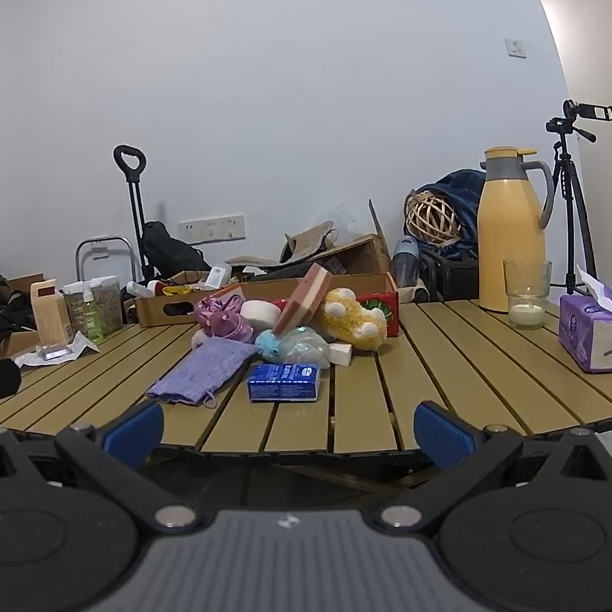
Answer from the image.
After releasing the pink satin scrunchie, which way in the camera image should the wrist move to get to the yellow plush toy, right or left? right
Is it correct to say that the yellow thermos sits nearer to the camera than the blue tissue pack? no
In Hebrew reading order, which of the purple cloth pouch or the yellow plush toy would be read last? the purple cloth pouch
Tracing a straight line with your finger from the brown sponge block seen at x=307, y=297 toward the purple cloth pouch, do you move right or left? left
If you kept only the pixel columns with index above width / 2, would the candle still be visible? yes
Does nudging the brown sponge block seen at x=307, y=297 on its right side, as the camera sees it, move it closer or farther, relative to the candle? farther
